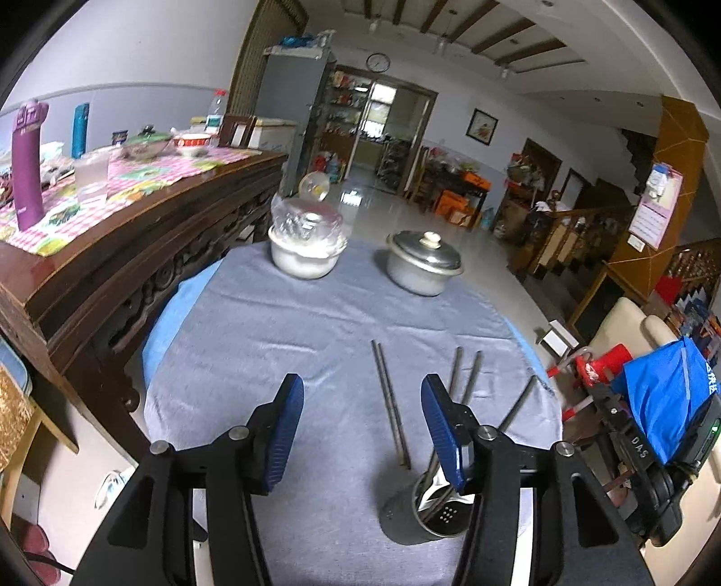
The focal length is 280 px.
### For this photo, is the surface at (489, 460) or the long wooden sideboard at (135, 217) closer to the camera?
surface at (489, 460)

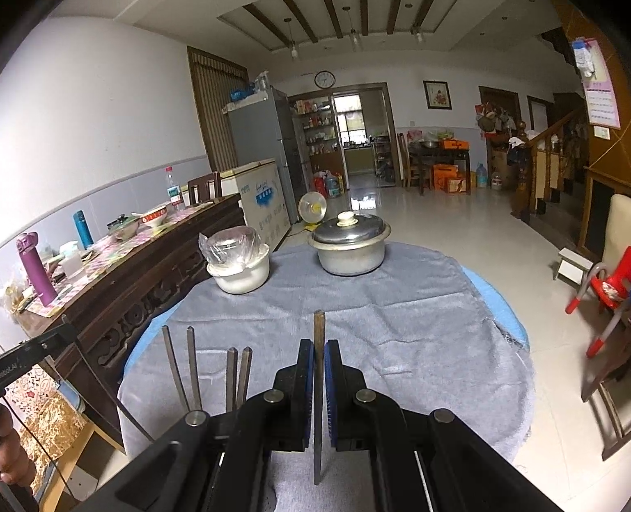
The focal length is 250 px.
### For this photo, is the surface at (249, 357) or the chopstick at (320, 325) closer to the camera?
chopstick at (320, 325)

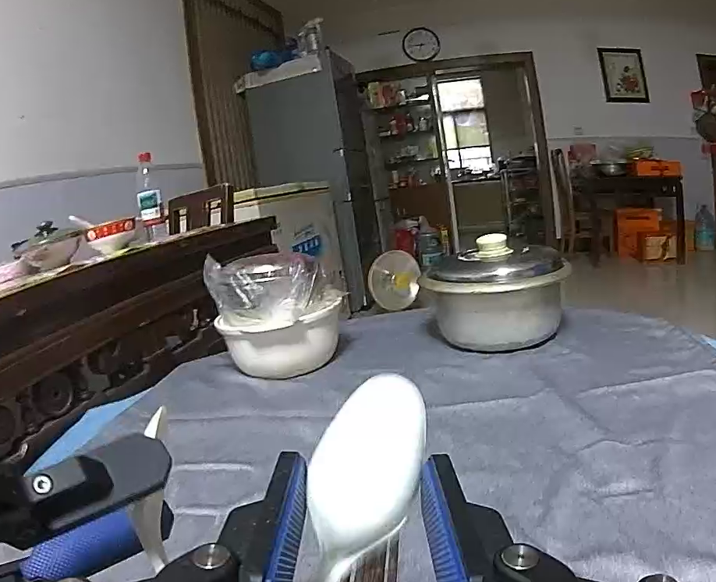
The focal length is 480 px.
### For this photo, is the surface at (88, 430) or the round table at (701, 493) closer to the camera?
round table at (701, 493)

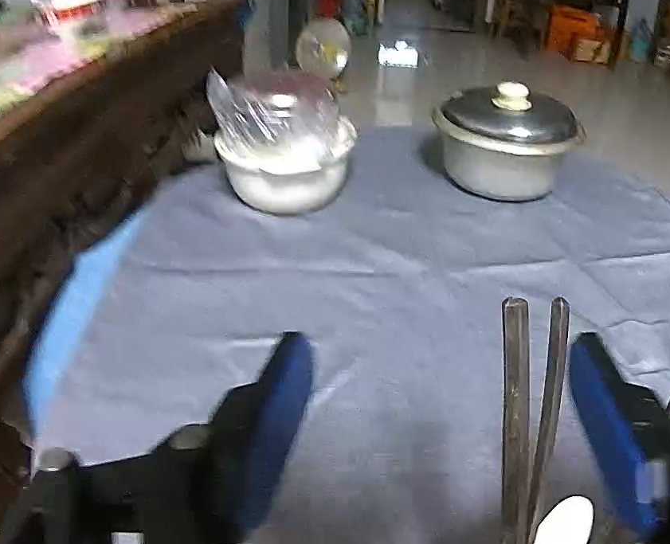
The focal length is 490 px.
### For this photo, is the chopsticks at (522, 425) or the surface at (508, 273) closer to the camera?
chopsticks at (522, 425)

